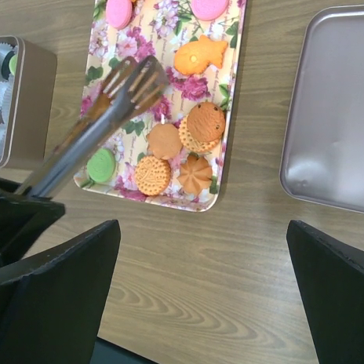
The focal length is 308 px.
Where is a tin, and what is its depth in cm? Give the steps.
Location: (27, 96)
Opposite edges: (3, 36), (3, 166)
Size in the image = 166 - 36 = 130 px
Real size ~ 18.9 cm
Depth = focal length * real size / size in the image = 308 * 18.9 / 130 = 44.8 cm
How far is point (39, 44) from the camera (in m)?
0.463
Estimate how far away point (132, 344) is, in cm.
38.9
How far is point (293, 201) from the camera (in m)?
0.305
